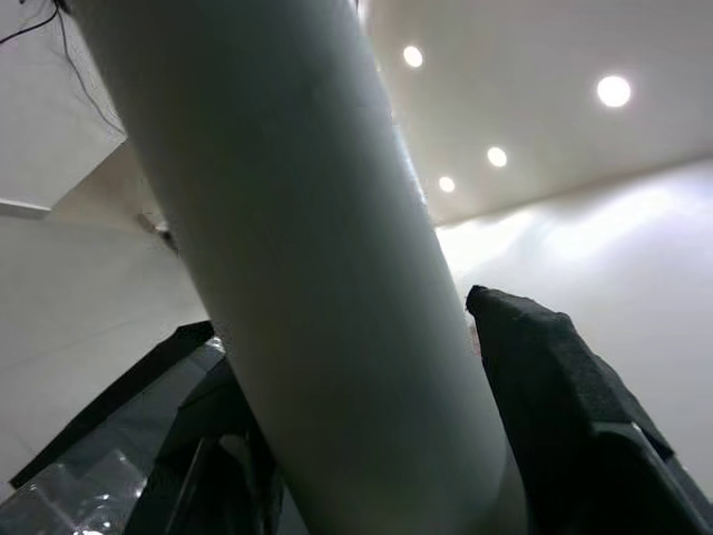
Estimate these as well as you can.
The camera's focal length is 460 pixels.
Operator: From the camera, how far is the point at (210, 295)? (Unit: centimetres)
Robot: The depth is 6.1 cm.
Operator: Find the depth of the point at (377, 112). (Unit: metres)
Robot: The camera is 0.060 m from the point at (377, 112).
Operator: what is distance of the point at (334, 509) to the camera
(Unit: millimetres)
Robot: Roughly 62 mm from the viewpoint.
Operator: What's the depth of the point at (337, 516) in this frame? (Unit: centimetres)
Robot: 6.2 cm or so.
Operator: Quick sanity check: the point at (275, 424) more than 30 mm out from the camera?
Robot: yes
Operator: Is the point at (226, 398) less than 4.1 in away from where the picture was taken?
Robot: yes
